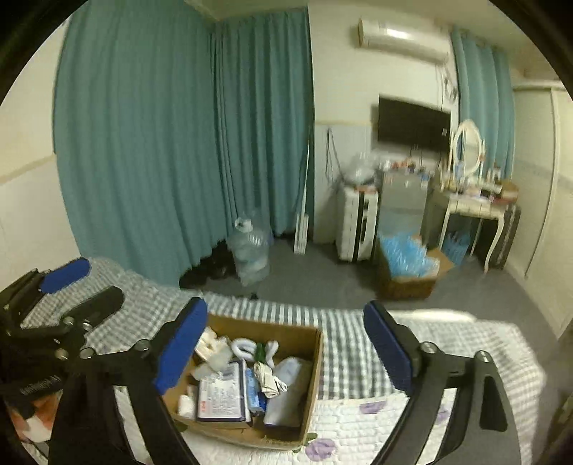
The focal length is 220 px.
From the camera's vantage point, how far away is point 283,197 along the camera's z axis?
6.831 ft

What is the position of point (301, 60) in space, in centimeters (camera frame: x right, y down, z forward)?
(13.3, -161.5, 149.0)

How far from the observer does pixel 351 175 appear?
1.549 m

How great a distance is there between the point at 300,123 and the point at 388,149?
0.801 meters

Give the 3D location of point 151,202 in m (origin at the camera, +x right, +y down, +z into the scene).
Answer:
(-0.826, -0.234, 1.161)

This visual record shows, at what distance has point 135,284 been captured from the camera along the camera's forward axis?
1.839 feet

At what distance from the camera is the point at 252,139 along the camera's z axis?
1.880 metres

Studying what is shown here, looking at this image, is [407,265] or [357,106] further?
[357,106]

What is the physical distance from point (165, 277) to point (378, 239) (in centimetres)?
152.9

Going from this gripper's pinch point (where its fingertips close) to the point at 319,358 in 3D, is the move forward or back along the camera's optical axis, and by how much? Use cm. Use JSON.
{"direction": "forward", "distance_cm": 13.7}

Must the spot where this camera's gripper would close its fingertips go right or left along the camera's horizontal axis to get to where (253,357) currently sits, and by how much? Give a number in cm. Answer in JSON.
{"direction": "left", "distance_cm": 5.6}

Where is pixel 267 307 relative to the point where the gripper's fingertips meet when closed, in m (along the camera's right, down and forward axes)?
(-0.044, 0.117, 0.361)

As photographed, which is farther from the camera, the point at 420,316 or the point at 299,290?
the point at 299,290

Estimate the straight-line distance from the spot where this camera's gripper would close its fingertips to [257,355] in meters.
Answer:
0.253

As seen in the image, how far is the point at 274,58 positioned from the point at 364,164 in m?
1.255

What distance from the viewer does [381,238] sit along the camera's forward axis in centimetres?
146.1

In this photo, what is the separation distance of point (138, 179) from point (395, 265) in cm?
164.1

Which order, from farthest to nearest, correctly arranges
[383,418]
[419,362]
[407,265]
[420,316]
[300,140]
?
[300,140] → [407,265] → [420,316] → [383,418] → [419,362]

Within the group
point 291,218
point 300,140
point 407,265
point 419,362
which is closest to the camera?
point 419,362

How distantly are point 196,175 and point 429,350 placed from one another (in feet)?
5.999

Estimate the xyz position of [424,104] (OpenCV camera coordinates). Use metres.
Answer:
(1.182, -1.168, 1.349)

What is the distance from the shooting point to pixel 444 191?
1.443 meters

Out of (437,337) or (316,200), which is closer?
(437,337)

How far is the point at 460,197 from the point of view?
131.8 centimetres

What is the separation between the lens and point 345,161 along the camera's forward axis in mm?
1780

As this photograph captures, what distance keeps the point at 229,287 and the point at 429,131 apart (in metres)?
2.119

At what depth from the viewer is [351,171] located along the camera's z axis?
159.3 centimetres
